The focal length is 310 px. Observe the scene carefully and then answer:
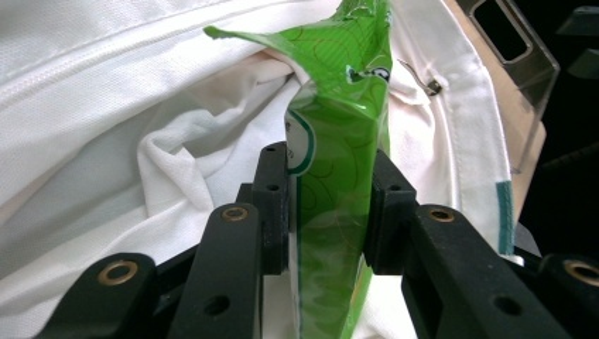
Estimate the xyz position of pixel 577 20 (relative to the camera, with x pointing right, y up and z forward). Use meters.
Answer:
(0.247, 0.133, 0.272)

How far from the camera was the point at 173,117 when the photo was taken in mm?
158

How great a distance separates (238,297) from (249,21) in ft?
0.456

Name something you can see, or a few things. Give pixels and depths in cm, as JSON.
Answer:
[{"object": "green snack packet", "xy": [339, 141], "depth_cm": 7.2}]

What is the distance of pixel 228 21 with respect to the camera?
0.472ft

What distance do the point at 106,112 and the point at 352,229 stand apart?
10.2cm

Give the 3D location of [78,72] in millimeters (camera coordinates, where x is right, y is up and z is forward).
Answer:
(-76, 33, 105)

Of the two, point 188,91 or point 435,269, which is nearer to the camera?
point 435,269

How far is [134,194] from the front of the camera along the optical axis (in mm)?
148

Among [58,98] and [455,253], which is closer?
[455,253]

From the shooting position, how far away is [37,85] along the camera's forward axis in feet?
0.314

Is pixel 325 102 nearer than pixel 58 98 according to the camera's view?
Yes

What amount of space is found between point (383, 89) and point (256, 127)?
12.7cm

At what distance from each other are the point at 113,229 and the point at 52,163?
3.9 centimetres

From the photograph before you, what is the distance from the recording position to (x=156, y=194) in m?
0.145

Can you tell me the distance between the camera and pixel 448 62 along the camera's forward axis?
0.617ft

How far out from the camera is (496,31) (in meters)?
0.396

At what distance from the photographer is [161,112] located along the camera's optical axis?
153 mm
